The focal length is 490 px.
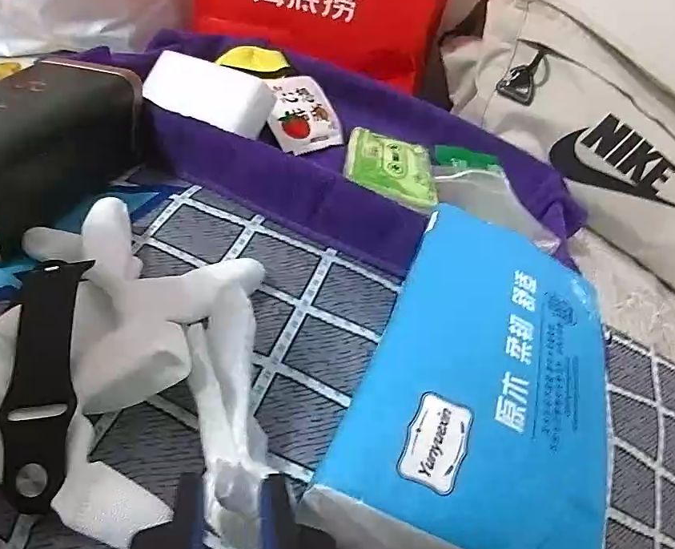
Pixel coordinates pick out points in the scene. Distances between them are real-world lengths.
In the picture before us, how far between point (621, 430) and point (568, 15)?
1.152 ft

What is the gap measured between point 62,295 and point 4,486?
71 mm

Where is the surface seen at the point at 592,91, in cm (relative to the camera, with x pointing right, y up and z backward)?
(22.8, 16.5, -37.0)

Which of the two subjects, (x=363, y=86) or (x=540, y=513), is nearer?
(x=540, y=513)

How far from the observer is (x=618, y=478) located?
0.200m

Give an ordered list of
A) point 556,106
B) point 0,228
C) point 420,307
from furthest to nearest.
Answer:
point 556,106
point 0,228
point 420,307

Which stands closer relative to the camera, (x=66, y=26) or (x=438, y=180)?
(x=438, y=180)

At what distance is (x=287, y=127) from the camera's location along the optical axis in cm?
32.6

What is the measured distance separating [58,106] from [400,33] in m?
0.308

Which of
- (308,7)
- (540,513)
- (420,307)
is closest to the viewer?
(540,513)

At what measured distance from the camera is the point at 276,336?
0.680ft

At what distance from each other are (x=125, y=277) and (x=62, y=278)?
0.033 metres

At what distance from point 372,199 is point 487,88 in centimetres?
23.9

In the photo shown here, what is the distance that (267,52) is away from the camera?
38.3cm

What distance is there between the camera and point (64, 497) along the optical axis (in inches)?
4.37

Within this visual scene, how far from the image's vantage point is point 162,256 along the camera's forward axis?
22.4 centimetres

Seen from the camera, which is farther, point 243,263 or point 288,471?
point 243,263

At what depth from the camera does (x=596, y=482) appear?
4.86 inches

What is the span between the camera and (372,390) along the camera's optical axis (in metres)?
0.130

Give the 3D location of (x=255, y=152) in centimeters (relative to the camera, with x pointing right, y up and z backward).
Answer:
(-4.1, 6.5, -25.4)

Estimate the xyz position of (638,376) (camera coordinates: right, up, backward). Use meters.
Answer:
(0.186, -0.050, -0.255)

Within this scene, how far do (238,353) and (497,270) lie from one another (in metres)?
0.103

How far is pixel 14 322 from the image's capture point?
0.144m
